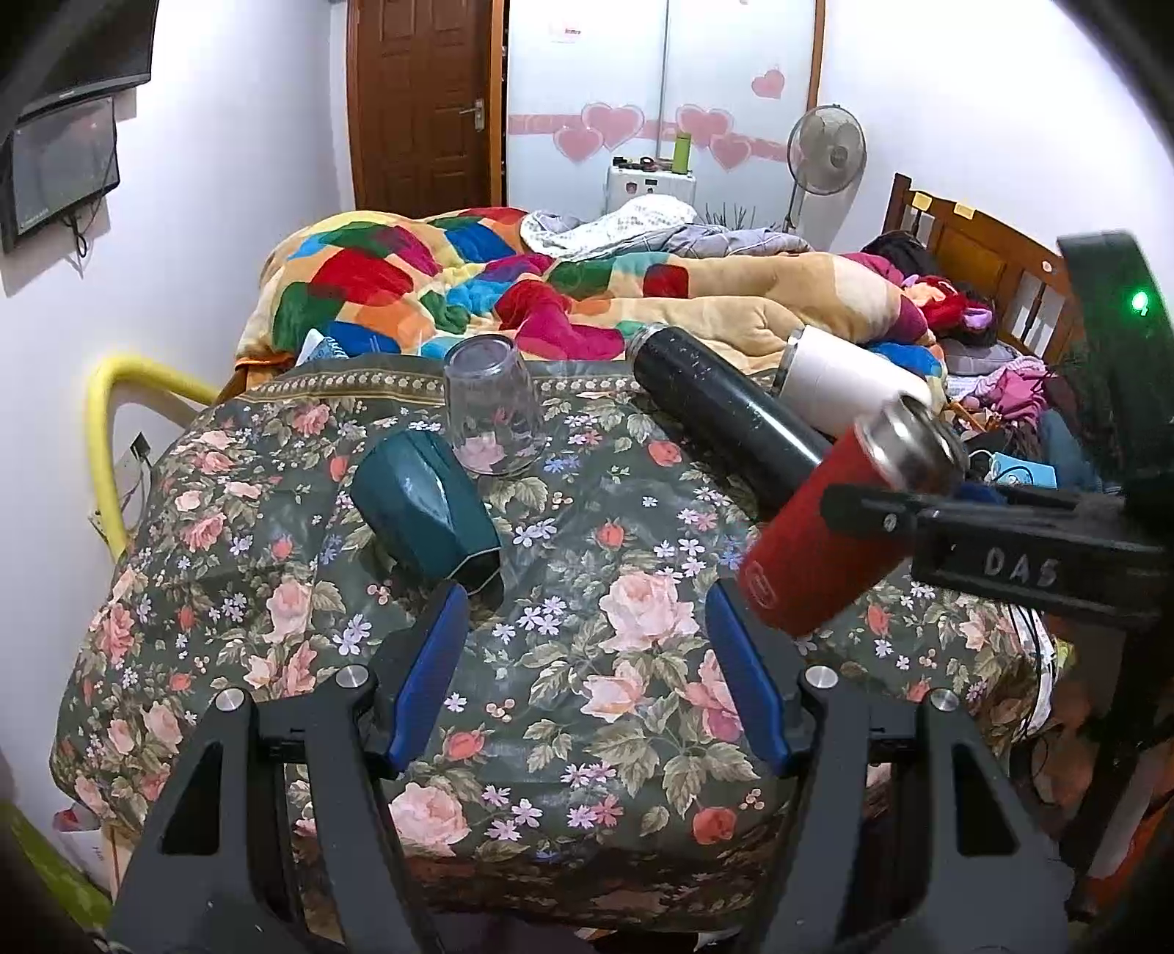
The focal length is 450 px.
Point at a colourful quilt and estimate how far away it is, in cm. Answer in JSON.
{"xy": [513, 293], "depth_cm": 68.3}
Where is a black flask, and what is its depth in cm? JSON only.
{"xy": [719, 420], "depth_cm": 30.7}
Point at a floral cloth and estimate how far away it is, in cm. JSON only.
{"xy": [588, 660], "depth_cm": 23.0}
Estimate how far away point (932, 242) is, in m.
1.049
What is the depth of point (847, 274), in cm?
63.7
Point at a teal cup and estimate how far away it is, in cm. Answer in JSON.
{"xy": [427, 512], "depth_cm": 22.7}
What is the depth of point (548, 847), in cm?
16.1
